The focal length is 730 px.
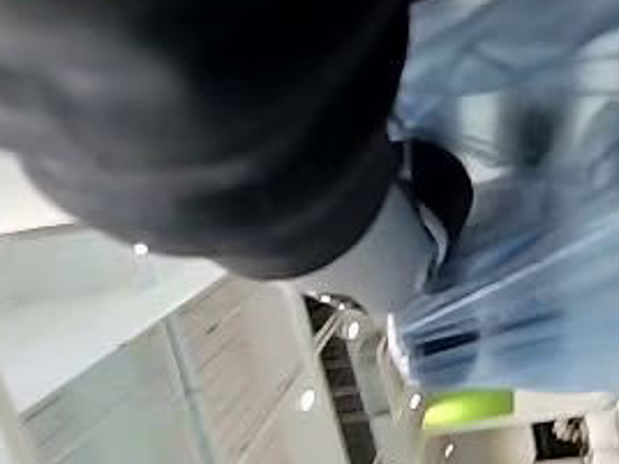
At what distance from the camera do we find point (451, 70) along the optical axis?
11.8 centimetres

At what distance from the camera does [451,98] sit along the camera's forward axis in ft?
0.396

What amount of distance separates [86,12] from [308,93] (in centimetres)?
1.7

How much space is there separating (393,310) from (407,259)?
15 millimetres

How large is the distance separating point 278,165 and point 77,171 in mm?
17

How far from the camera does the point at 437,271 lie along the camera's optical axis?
0.371ft

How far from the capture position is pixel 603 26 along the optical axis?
108 millimetres

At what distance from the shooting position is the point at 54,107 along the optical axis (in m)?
0.057

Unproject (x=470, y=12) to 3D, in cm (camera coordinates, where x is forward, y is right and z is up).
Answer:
(11.8, 2.6, 3.5)

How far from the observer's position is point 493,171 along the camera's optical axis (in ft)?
0.386

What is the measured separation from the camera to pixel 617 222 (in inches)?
4.23

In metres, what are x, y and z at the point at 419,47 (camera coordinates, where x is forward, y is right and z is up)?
(0.120, 0.018, 0.030)

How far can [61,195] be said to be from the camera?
7.1 centimetres

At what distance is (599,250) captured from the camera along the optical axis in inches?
4.30

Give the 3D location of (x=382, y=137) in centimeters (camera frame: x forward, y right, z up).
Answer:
(6.8, 0.7, 0.9)
